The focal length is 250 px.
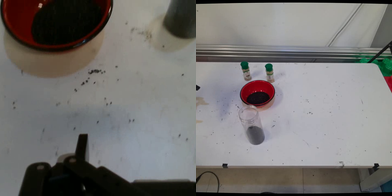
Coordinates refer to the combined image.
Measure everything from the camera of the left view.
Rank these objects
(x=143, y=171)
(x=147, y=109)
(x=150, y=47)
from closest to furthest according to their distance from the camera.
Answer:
(x=143, y=171) < (x=147, y=109) < (x=150, y=47)

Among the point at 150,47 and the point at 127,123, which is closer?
the point at 127,123

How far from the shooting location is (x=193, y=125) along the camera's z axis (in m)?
0.34

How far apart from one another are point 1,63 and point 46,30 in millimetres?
85

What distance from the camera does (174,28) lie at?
0.38 metres

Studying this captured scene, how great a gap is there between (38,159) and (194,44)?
286 millimetres

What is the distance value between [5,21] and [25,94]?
0.342ft

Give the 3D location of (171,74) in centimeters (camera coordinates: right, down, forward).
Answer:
(10.8, -3.4, 36.8)

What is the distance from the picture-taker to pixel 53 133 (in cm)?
33.9

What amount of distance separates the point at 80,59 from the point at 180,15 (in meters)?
0.16

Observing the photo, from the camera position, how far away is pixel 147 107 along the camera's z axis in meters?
0.35

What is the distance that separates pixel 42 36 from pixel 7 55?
0.06 meters

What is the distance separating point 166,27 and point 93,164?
0.796ft

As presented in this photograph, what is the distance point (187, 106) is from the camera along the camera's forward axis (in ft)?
1.14

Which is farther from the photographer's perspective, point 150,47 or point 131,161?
point 150,47

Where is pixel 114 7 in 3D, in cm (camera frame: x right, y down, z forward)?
(2.7, -15.2, 41.7)

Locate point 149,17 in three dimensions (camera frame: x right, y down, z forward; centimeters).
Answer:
(8.5, -13.2, 40.8)

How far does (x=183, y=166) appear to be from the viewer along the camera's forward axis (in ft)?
1.05

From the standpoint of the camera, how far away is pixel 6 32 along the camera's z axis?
1.325 ft

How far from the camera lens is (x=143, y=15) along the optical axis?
0.41 m

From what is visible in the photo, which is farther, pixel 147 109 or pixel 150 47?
pixel 150 47

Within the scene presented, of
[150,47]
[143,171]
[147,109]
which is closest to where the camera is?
[143,171]

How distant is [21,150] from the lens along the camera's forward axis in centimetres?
33.2
